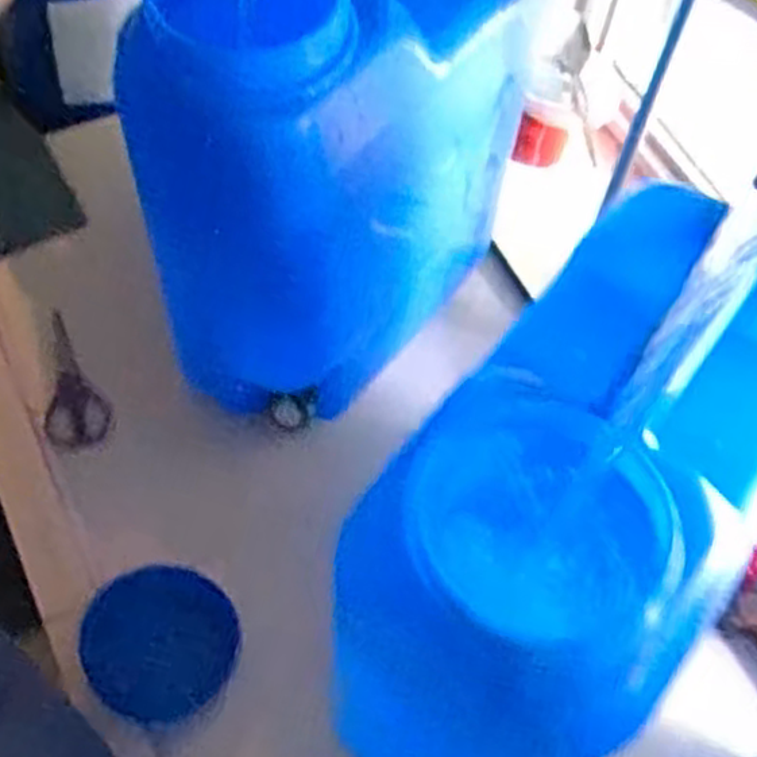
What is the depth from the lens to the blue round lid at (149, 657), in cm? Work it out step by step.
Edges: (158, 564), (158, 729)
Physical span across the view ≈ 13.0 cm
Apparent span = 729 - 564 = 165 px
Focal length ≈ 970 px
Depth = focal length * physical span / apparent span = 970 * 13.0 / 165 = 76.4 cm
